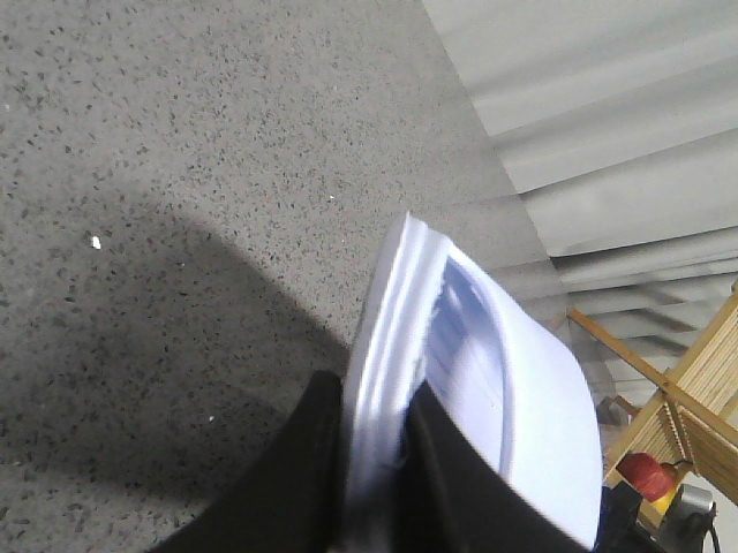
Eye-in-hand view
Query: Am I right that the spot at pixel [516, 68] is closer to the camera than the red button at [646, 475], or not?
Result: Yes.
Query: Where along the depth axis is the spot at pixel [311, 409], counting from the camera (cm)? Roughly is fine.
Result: 9 cm.
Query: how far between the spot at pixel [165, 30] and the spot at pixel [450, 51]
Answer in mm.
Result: 461 mm.
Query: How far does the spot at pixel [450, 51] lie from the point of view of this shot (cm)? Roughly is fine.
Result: 65 cm.
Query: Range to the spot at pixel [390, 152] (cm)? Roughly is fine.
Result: 44 cm.
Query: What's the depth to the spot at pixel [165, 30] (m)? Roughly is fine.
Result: 0.25 m.
